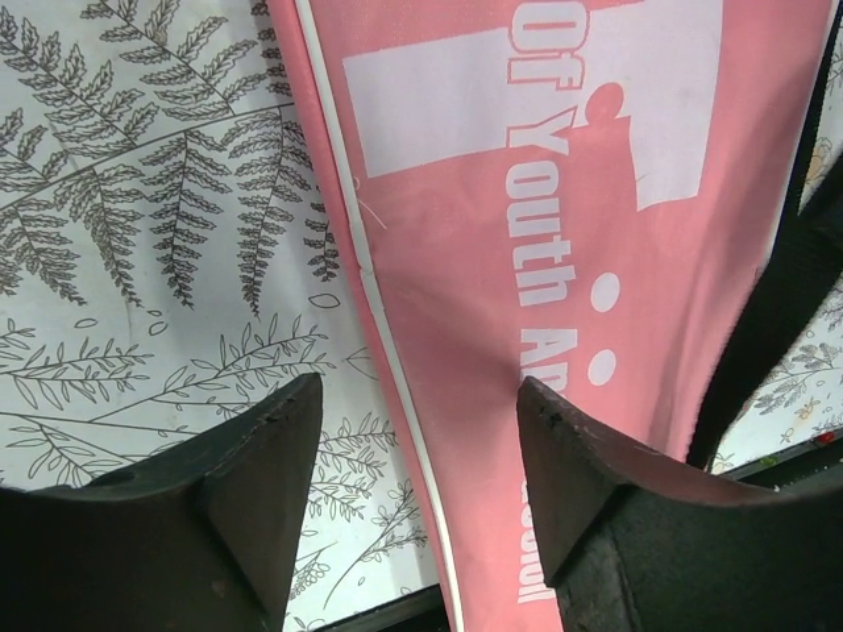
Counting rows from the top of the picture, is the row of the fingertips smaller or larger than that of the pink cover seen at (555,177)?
larger

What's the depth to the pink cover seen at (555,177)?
5.5 inches

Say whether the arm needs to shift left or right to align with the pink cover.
right

